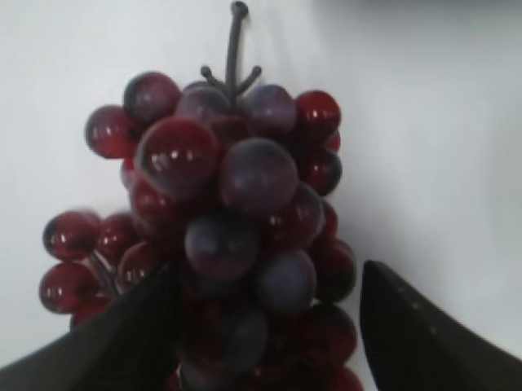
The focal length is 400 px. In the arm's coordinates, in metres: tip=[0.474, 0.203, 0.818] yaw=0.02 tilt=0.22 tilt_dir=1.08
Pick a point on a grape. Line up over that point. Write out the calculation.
Grape: pixel (237, 212)
Spot straight below the gripper: (270, 300)
Offset right in the image: about -0.010 m
Offset up in the image: about 0.031 m
Image right, in the arm's axes = (cos(yaw), sin(yaw)) = (cos(0.02), sin(0.02)) = (1.000, 0.020)
Image up, in the arm's axes = (-sin(yaw), cos(yaw)) = (-0.020, 1.000)
Move = offset right * image right + offset up * image up = -0.010 * (1.000, 0.020) + 0.031 * (-0.020, 1.000) = (-0.011, 0.031) m
Goal = tip + move = (0.474, 0.203) + (-0.011, 0.031) = (0.463, 0.234) m
Distance to move = sqrt((-0.011)^2 + 0.031^2) = 0.033 m
Lined up before the move (within 0.02 m)? 0.033 >= 0.02, so no
